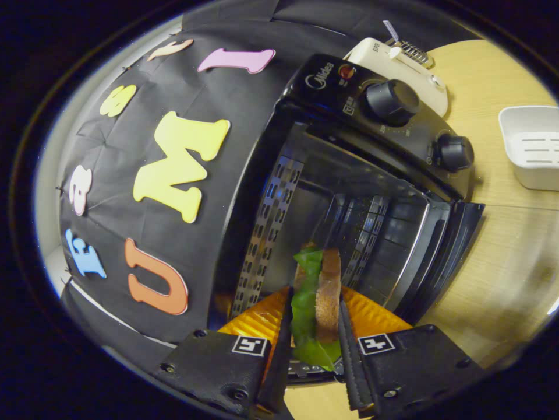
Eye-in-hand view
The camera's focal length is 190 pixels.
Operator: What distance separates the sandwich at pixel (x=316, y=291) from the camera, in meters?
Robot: 0.109 m
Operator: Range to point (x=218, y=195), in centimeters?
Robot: 52.8 cm
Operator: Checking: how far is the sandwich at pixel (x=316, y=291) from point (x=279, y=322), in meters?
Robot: 0.034 m
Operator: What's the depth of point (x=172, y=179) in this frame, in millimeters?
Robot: 526 mm
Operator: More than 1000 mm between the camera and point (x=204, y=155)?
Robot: Nope
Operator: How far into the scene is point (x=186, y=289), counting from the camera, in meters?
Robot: 0.553 m
